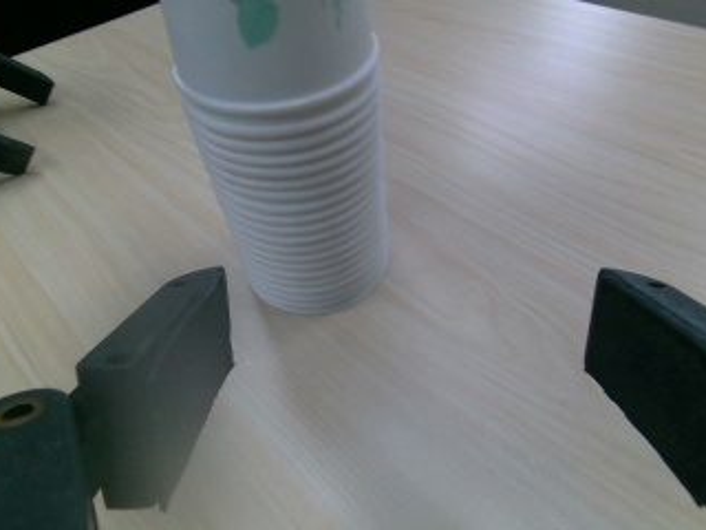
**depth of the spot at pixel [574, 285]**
~8.8 inches

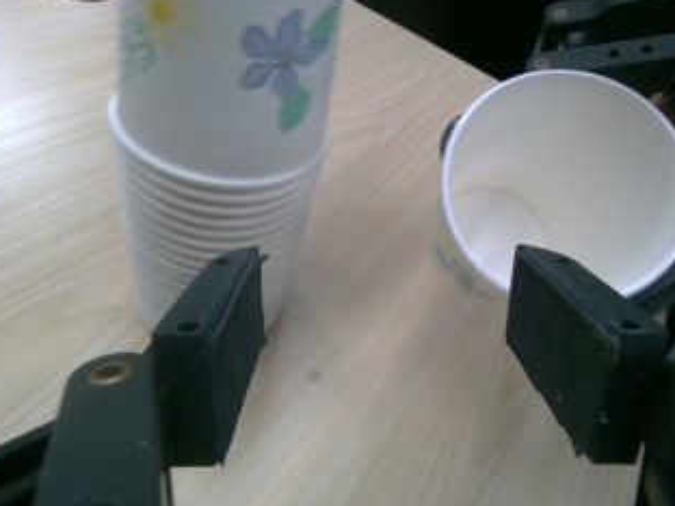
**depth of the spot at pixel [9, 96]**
~11.4 inches

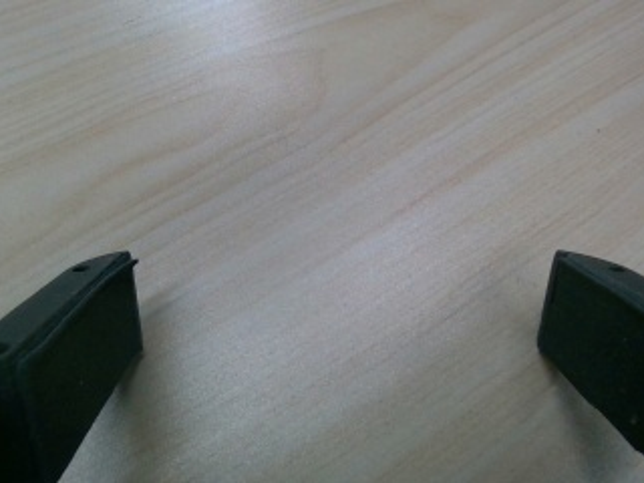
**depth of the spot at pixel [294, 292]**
~4.2 inches

